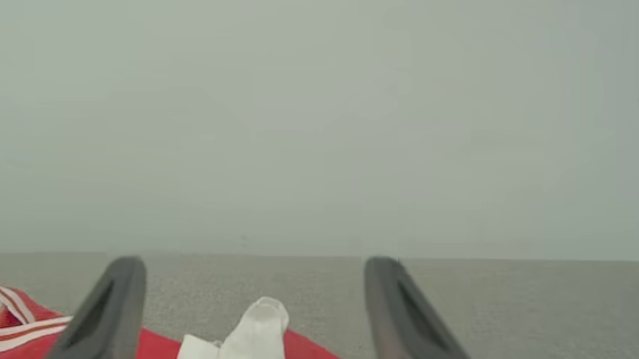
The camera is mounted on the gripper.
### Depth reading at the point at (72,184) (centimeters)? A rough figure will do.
65 centimeters

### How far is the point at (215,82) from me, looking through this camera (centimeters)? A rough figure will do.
62 centimeters

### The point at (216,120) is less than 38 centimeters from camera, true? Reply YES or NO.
NO

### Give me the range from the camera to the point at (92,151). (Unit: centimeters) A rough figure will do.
64 centimeters

